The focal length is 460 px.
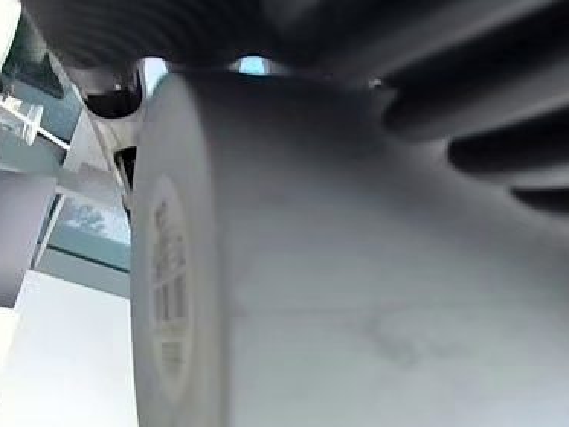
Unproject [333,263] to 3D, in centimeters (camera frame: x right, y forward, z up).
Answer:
(0.7, 6.2, -0.7)

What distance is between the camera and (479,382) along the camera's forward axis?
2.57 inches

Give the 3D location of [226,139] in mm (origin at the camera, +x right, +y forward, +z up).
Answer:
(-8, 64, 10)

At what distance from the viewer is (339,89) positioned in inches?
2.84

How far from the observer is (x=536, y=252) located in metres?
0.070

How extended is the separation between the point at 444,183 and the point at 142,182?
0.187 ft

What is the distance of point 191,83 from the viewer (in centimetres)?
6.9

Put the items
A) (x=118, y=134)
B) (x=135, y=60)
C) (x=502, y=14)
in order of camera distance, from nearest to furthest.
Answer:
(x=502, y=14)
(x=135, y=60)
(x=118, y=134)

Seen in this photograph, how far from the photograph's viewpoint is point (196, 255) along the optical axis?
0.065 meters

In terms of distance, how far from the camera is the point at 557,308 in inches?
2.74

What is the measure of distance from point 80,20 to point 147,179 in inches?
1.14

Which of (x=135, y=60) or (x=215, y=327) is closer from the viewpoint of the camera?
(x=215, y=327)

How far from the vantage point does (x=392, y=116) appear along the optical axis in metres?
0.067

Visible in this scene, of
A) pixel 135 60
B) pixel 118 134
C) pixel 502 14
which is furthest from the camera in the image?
pixel 118 134

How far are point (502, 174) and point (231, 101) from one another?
1.56 inches

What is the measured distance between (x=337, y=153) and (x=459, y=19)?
0.022 meters

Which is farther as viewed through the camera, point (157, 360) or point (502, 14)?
point (157, 360)

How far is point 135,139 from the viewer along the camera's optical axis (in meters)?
0.106

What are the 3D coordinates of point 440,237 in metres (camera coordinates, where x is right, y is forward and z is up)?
(0.022, 0.066, -0.003)

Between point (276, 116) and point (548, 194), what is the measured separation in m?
0.040

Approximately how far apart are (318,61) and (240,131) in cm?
1.5

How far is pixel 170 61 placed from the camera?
0.078 meters
